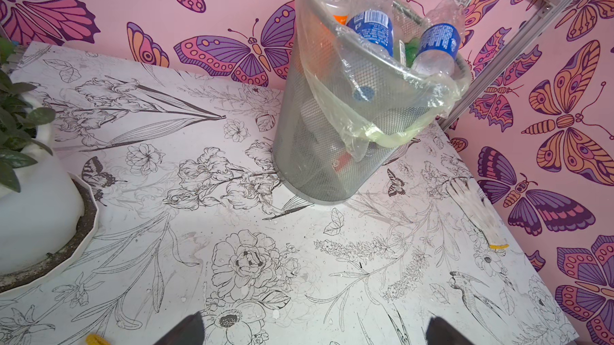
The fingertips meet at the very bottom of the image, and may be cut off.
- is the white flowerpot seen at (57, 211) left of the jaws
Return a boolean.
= True
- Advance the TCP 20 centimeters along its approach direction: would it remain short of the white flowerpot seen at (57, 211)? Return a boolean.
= False
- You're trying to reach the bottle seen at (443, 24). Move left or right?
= right
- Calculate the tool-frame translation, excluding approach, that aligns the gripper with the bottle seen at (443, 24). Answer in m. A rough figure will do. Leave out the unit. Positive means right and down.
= 0.18, -0.15
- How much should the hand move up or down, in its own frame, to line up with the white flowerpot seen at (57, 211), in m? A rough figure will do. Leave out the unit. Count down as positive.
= 0.04
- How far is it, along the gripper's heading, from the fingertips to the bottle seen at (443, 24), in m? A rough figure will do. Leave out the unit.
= 0.32
